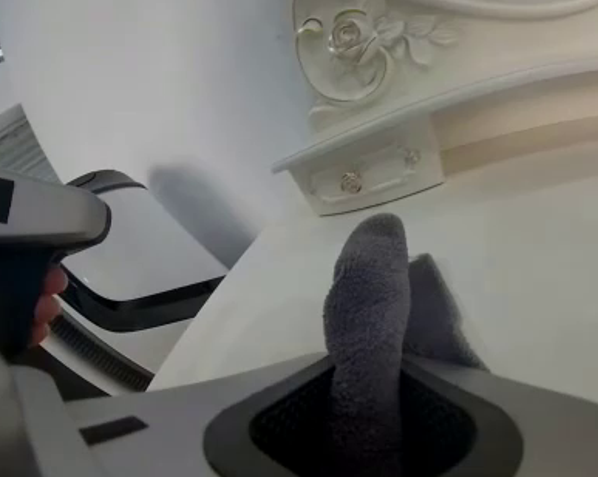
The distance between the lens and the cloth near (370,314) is 89mm.
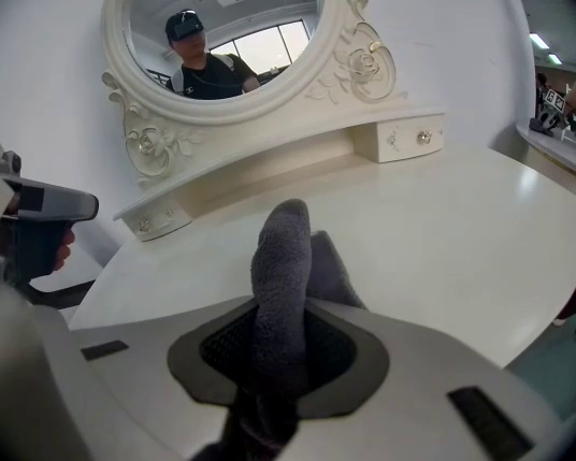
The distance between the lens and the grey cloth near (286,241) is 101mm.
